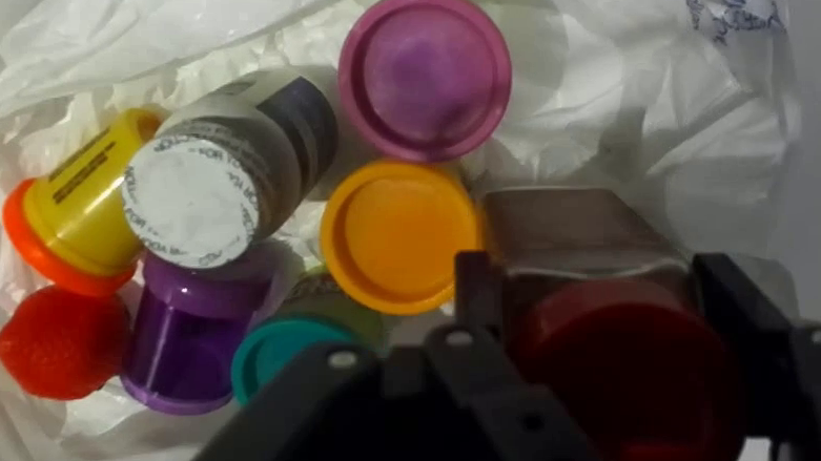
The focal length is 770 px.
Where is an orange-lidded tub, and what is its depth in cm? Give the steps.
Position in the image: (402, 236)
Opposite edges: (357, 302), (440, 167)
Size in pixels = sqrt((440 - 357)^2 + (302 - 167)^2) = 158 px
True size: about 5.2 cm
Depth = focal length * true size / size in pixels = 770 * 5.2 / 158 = 25.3 cm
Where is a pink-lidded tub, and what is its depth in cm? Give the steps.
Position in the image: (424, 75)
Opposite edges: (337, 75), (511, 75)
Size in pixels = 511 - 337 = 174 px
True size: about 5.0 cm
Depth = focal length * true size / size in pixels = 770 * 5.0 / 174 = 22.1 cm
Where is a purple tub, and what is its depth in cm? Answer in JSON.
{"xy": [184, 352], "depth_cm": 28.2}
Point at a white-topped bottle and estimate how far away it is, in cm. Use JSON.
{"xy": [232, 168], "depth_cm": 20.5}
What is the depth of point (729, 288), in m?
0.147
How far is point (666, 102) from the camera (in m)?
0.244
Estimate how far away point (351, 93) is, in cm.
22.4
